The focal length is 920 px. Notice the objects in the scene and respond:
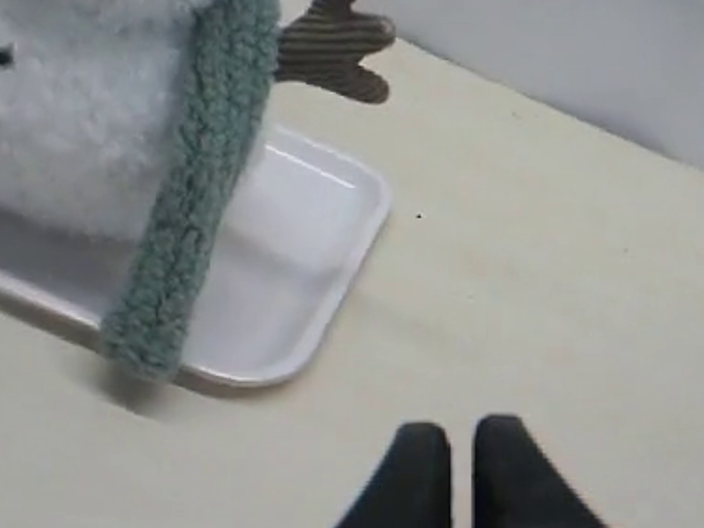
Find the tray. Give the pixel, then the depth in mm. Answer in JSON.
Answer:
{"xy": [293, 262], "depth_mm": 435}

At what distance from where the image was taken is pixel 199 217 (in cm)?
32.6

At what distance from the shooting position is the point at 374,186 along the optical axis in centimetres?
49.7

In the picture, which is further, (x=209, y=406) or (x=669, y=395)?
(x=669, y=395)

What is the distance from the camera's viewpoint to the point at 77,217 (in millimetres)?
361

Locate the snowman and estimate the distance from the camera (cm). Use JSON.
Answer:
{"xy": [51, 25], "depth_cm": 32.4}

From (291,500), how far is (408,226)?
0.200 m

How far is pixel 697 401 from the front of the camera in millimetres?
452

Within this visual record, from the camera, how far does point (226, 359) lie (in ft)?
1.219

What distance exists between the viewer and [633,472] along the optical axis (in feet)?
1.299

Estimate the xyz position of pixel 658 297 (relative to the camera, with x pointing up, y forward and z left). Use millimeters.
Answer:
(-19, 520, -175)

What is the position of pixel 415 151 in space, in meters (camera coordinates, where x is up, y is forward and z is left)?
(0.069, 0.563, -0.039)

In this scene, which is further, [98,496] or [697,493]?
[697,493]

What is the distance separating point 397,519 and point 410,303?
0.355 m

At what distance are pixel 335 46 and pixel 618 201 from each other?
317mm

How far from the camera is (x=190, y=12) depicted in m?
0.328

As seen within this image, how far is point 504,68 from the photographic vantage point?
2.332 feet

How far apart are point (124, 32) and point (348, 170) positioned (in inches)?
7.58

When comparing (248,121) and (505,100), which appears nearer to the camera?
(248,121)
